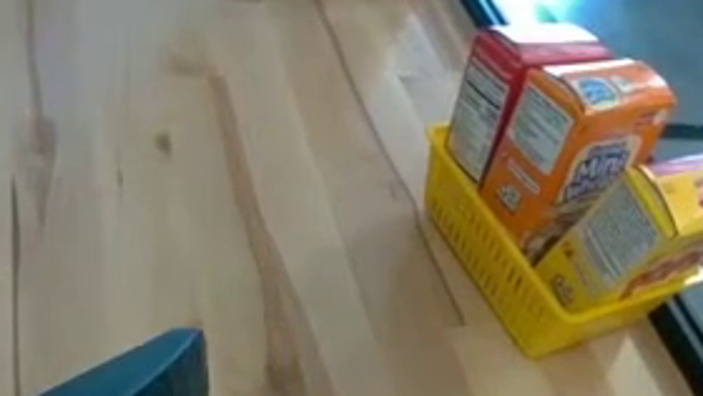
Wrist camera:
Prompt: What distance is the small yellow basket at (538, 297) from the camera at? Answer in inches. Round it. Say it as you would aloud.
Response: seventeen inches

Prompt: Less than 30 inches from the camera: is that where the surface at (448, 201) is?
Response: yes

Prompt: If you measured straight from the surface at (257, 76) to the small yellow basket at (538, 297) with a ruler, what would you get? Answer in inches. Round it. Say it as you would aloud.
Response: ten inches

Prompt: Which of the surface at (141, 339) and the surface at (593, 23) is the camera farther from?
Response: the surface at (593, 23)

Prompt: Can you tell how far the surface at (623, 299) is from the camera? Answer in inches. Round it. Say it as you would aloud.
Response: seventeen inches

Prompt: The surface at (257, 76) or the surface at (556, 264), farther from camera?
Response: the surface at (257, 76)

